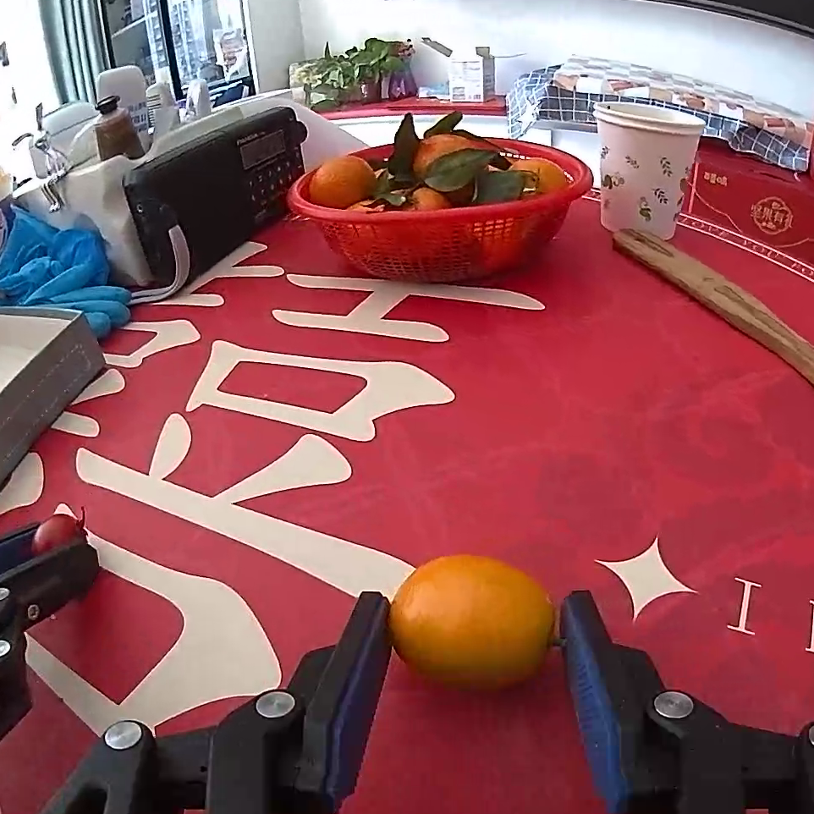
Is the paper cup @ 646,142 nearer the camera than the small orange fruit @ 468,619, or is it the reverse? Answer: The small orange fruit.
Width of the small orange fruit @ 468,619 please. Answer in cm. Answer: Around 3.5 centimeters.
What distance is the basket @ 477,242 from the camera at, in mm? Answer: Around 225 millimeters.
